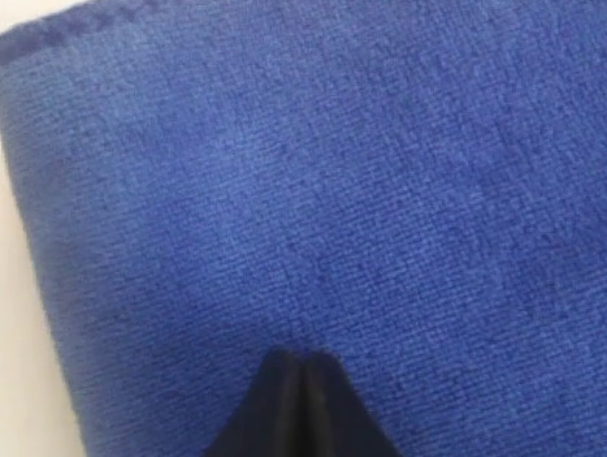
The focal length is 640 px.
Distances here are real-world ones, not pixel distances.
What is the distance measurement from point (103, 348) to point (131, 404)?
11 mm

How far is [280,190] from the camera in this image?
0.120 meters

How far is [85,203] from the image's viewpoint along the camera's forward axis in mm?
120

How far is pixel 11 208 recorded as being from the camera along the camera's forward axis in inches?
5.49

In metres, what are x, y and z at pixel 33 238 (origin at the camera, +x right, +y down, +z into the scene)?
(-0.052, 0.002, 0.123)

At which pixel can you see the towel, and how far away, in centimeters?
[0,51], 12.6 centimeters

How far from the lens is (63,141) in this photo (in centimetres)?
12.2

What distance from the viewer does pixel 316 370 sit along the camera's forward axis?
0.353ft

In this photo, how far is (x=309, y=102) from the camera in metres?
0.123

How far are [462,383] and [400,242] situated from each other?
2.7cm

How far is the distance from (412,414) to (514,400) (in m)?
0.018

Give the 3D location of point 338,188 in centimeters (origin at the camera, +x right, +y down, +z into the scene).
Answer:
(0.7, -0.8, 12.0)

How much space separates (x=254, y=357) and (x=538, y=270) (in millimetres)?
54

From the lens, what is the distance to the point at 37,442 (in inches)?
5.22

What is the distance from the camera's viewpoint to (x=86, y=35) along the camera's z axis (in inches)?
4.94
